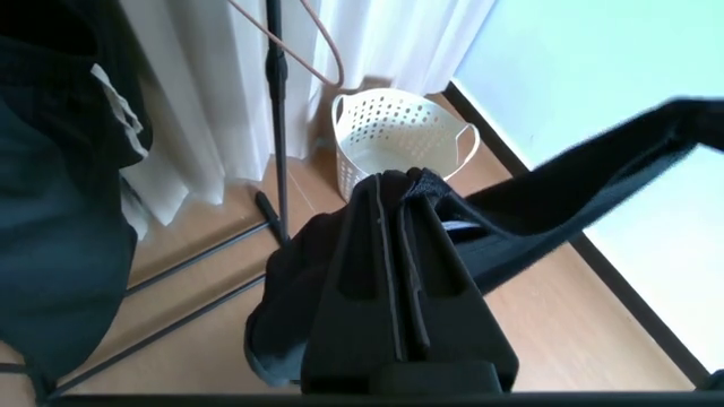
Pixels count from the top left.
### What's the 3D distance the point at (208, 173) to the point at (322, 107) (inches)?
16.4in

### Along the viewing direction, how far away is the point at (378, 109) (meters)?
1.290m

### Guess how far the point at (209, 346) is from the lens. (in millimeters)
1079mm

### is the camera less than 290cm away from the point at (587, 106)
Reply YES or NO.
YES

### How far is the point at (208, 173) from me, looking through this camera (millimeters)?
1105mm

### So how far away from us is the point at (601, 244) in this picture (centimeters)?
134.7cm

